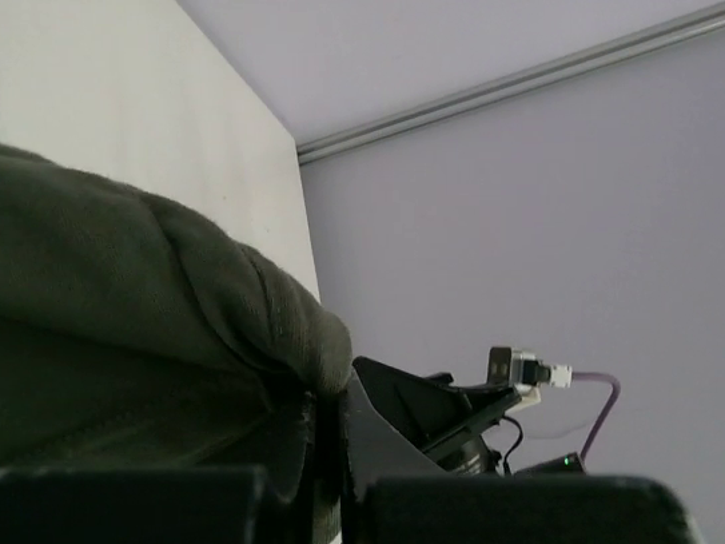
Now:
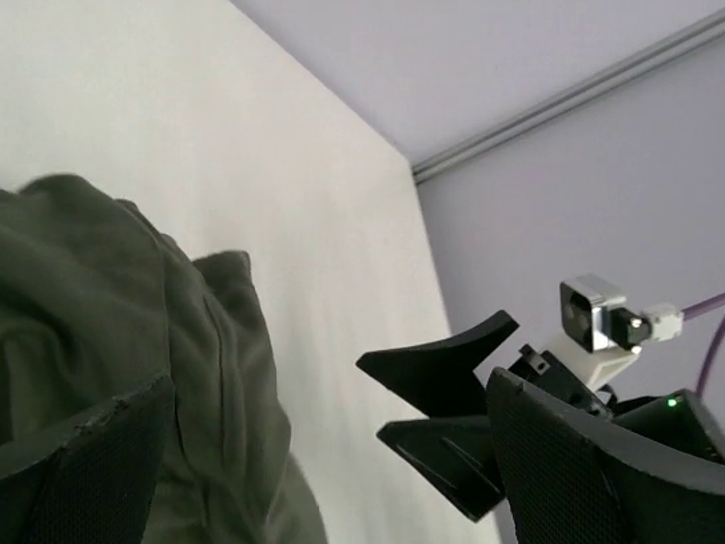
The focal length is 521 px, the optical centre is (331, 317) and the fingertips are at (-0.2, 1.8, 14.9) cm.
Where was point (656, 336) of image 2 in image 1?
[553, 380]
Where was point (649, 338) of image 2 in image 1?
[548, 381]
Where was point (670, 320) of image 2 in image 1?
[564, 370]
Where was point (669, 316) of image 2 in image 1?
[563, 367]
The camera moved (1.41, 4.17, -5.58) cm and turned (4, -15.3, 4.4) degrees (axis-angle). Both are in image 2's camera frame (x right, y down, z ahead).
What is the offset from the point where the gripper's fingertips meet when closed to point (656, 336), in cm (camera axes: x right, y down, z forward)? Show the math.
In image 1: (553, 380)
Lens distortion: small
Without the rotation = (553, 380) rotated by (-4, 15.3, -4.4) degrees = (754, 405)
Parallax in x = 754 - 656 = 98 px
Pixels from centre = 754 - 331 = 423 px
Depth = (focal length · move right - pixels from centre · move ahead) / parallax = (521 · 1.41 - 423 · (-5.58)) / 98 = (734.61 - (-2360.34)) / 98 = 3094.95 / 98 = 31.6 cm
Right of the camera ≈ 20.1 cm
Down from the camera ≈ 1.2 cm
From the fingertips = (right, down, depth) - fingertips = (20.1, 1.2, 31.6) - (-0.2, 1.8, 14.9) = (20.3, -0.6, 16.7) cm
Between the fingers? no
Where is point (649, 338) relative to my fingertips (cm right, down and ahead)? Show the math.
In image 1: (548, 381)
Lens distortion: small
Without the rotation = (548, 381) rotated by (-4, 15.3, -4.4) degrees = (748, 407)
Parallax in x = 748 - 649 = 99 px
Pixels from centre = 748 - 331 = 417 px
Depth = (focal length · move right - pixels from centre · move ahead) / parallax = (521 · 1.41 - 417 · (-5.58)) / 99 = (734.61 - (-2326.86)) / 99 = 3061.47 / 99 = 30.9 cm
Right of the camera ≈ 19.2 cm
Down from the camera ≈ 1.3 cm
From the fingertips = (right, down, depth) - fingertips = (19.2, 1.3, 30.9) - (-0.2, 1.8, 14.9) = (19.4, -0.5, 16.0) cm
Between the fingers? no
